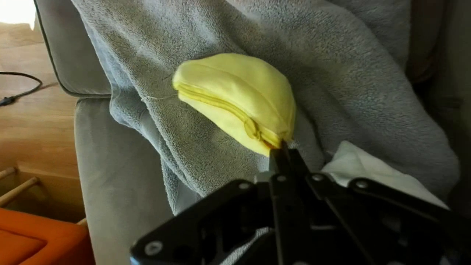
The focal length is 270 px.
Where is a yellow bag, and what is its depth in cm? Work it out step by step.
Pixel: (232, 95)
Edges: (194, 59), (293, 132)
Size in pixels = sqrt((293 - 194)^2 + (132 - 59)^2) = 123 px
True size: about 9.1 cm
Distance from the camera = focal length * true size / size in pixels = 270 * 9.1 / 123 = 20.0 cm
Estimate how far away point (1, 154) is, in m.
1.324
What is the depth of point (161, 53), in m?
0.336
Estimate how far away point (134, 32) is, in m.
0.334
